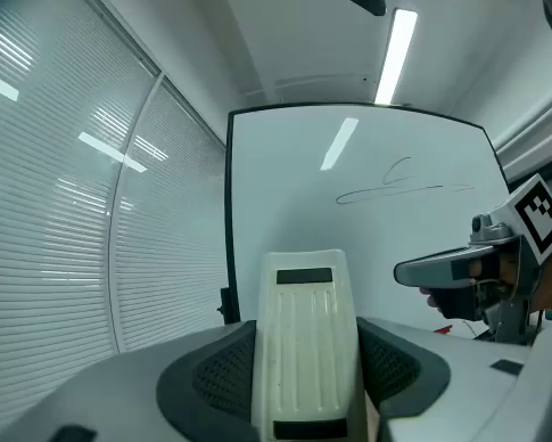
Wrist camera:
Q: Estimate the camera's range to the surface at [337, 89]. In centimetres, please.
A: 180.5 cm
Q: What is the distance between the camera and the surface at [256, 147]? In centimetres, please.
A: 52.4 cm
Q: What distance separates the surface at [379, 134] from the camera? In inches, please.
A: 19.6 in
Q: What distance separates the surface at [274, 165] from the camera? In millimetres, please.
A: 499 mm
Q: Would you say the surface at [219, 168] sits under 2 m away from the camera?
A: yep
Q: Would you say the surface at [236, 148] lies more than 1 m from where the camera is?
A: nope
